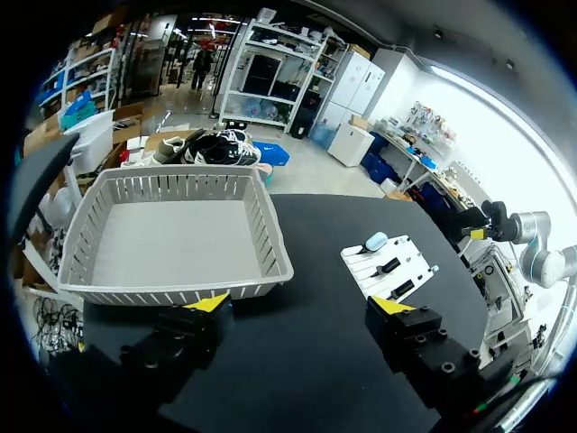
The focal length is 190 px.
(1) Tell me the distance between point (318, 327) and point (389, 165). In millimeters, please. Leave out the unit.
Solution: 3309
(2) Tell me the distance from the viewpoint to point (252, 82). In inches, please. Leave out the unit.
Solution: 83.5
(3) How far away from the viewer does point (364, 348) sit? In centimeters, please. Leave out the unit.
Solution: 26.0
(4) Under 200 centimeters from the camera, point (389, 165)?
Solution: no
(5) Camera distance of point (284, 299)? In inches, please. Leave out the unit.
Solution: 11.1
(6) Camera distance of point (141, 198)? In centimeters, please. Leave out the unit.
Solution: 28.1
